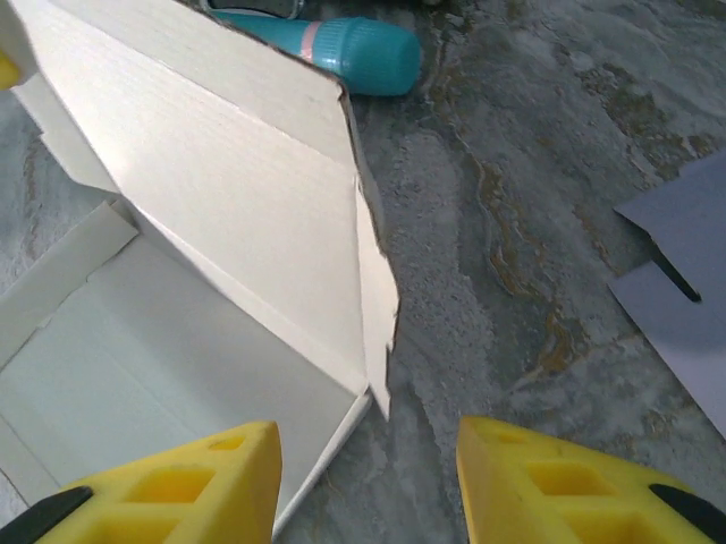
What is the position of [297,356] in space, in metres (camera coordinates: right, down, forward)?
(-0.036, 0.045, 0.238)

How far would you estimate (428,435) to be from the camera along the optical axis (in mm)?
214

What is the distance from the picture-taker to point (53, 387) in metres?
0.257

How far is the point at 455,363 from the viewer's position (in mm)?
224

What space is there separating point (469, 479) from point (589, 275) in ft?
0.568

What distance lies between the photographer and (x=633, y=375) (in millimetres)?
204

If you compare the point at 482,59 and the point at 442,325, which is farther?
the point at 482,59

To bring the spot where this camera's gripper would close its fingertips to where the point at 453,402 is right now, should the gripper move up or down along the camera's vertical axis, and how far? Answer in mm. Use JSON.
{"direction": "down", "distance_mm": 29}

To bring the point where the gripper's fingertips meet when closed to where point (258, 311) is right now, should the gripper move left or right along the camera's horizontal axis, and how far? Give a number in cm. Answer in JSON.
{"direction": "left", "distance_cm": 5.8}

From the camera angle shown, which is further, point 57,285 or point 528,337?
point 57,285

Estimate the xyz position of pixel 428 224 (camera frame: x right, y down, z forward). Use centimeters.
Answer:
(3.7, -2.8, 25.6)

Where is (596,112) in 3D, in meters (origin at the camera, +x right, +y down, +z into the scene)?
(0.137, -0.095, 0.260)

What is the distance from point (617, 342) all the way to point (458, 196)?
0.113 meters

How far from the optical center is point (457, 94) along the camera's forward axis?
28.7 centimetres

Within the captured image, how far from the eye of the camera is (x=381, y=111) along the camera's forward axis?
295 millimetres

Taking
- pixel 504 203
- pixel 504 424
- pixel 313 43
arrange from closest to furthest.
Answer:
pixel 504 424 → pixel 504 203 → pixel 313 43

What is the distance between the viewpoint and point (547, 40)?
28.8 cm

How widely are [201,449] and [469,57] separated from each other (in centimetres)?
29.8

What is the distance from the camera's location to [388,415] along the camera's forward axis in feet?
0.718

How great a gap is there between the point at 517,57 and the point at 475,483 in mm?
286

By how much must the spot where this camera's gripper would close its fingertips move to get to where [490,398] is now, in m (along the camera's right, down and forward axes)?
(0.060, 0.026, 0.120)

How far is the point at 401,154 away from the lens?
279 millimetres

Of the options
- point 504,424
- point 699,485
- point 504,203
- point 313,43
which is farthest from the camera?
point 313,43

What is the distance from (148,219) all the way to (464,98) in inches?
8.22

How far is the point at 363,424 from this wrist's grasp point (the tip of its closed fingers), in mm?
135

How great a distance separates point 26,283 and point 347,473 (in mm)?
214

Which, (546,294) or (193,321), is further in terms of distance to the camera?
(193,321)
